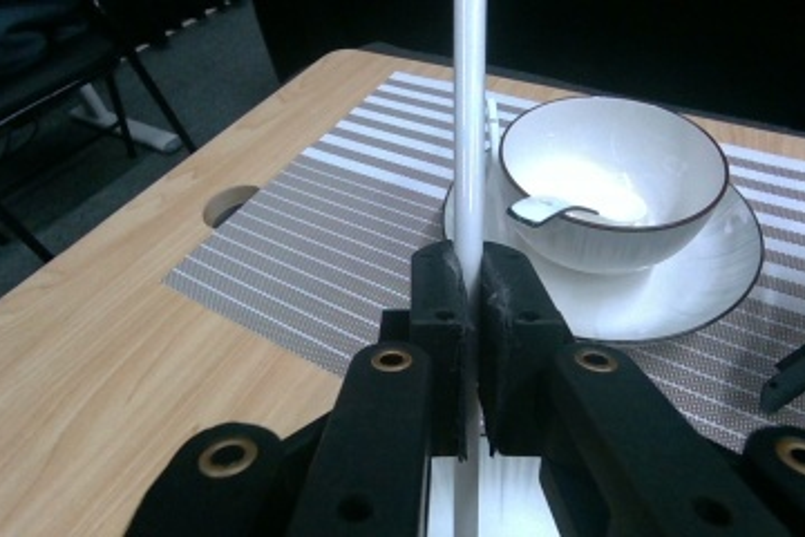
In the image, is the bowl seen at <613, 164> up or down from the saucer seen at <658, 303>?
up
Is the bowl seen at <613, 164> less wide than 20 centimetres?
yes
